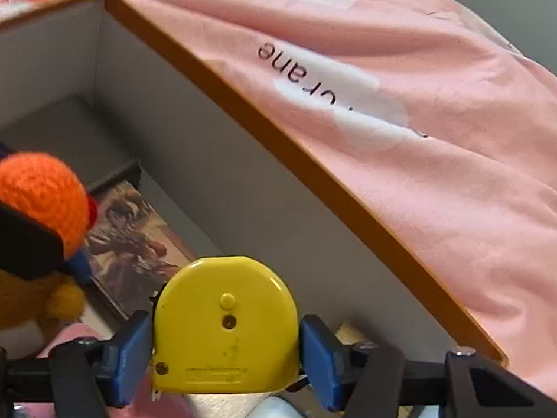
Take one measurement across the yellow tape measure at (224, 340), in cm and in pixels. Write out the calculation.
Physical size ≈ 4.5 cm
Endpoints: (223, 257), (226, 392)
Size in the image = √((226 − 223)² + (392 − 257)²) = 135 px
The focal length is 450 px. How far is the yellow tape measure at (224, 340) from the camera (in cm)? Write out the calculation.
Depth = focal length × physical size ÷ size in the image = 450 × 4.5 ÷ 135 = 15.0 cm
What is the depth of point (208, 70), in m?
0.214
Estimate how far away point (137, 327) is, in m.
0.119
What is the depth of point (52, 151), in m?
0.256
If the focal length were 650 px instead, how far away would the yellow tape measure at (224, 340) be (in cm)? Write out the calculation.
Depth = focal length × physical size ÷ size in the image = 650 × 4.5 ÷ 135 = 21.7 cm
